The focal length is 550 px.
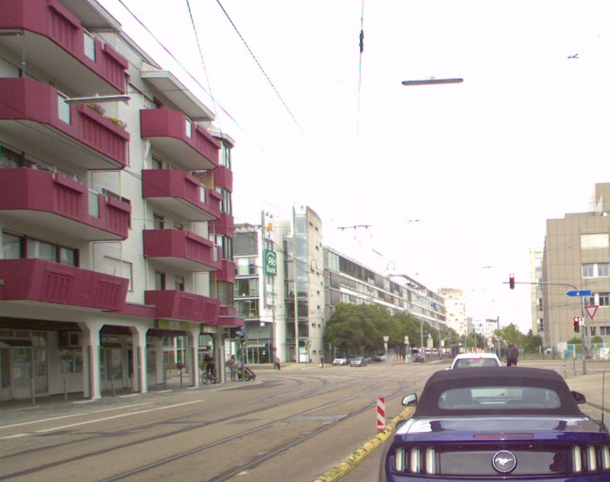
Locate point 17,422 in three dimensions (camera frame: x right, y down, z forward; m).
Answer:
(-7.53, 5.15, 17.71)

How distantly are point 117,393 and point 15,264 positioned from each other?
10027 mm

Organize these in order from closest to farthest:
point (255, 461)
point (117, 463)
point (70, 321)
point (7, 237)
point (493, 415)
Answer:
point (493, 415)
point (255, 461)
point (117, 463)
point (7, 237)
point (70, 321)

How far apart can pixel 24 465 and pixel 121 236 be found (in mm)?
15508

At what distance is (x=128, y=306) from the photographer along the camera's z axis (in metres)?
26.6

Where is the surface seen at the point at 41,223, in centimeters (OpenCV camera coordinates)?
(-828, -24, 2269)

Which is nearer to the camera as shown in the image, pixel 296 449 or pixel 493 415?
pixel 493 415

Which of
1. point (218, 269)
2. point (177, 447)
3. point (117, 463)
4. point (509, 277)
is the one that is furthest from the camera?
point (218, 269)

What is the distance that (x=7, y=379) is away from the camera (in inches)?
1028

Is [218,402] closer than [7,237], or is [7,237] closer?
[218,402]

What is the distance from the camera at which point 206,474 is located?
290 inches

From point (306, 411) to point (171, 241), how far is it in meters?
15.3

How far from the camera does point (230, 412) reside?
16024 millimetres

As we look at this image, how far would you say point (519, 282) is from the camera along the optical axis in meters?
27.8

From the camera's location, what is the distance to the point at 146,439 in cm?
1147

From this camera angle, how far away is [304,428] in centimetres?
1146

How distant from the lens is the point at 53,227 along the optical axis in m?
23.2

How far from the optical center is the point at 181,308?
28.9 meters

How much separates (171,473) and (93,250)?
19.0m

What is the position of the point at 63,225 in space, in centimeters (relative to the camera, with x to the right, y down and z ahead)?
(-774, -19, 2296)

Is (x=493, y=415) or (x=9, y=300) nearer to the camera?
(x=493, y=415)

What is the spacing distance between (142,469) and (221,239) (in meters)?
28.0

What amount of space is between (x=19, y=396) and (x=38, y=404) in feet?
13.7
